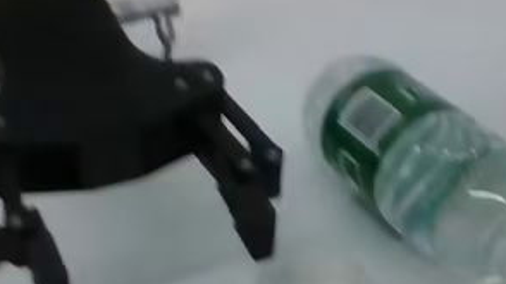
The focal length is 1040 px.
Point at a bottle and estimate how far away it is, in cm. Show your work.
Pixel: (427, 171)
Edge pixels: (406, 241), (488, 132)
Apparent size = √((488 - 406)² + (241 - 132)²) = 136 px
Physical size ≈ 5.9 cm
Depth = focal length · physical size / apparent size = 1040 · 5.9 / 136 = 45.1 cm
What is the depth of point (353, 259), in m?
0.481
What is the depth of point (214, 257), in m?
0.495
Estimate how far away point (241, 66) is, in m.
0.643
